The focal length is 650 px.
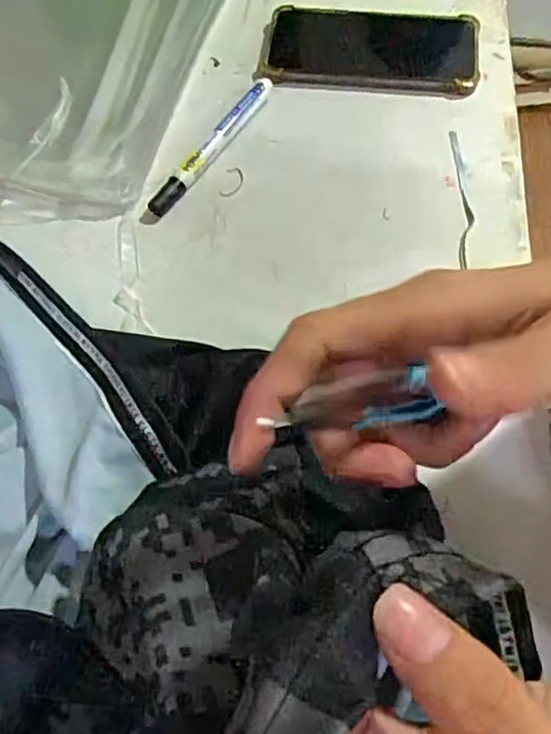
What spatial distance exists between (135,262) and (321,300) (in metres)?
0.125

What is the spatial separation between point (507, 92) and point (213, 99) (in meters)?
0.223

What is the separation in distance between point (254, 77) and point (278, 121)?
49mm

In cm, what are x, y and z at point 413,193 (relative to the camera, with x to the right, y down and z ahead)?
(9.6, -12.1, 44.4)

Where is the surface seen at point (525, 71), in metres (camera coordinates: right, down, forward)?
(0.652, -0.771, 1.636)

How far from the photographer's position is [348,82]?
483 millimetres

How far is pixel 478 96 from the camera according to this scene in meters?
0.475

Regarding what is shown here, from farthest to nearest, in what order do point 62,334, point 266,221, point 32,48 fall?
point 32,48, point 266,221, point 62,334

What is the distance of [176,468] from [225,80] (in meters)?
0.323

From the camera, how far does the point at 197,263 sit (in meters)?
0.424

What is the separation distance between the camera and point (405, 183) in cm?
44.9

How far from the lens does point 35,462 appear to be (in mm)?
356

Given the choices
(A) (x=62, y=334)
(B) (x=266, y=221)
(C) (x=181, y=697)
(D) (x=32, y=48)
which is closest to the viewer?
(C) (x=181, y=697)

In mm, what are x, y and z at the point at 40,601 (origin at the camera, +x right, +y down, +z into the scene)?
(-115, 113, 327)

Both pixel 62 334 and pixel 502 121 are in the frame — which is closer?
pixel 62 334

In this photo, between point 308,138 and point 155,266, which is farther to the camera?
point 308,138

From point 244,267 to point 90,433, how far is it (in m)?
0.150

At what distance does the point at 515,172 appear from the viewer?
448mm

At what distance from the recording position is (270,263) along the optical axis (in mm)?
424

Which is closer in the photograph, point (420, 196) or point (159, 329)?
point (159, 329)

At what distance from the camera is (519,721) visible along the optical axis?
0.136 metres

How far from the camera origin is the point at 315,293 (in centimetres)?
41.2

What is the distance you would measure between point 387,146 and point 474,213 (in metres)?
0.082
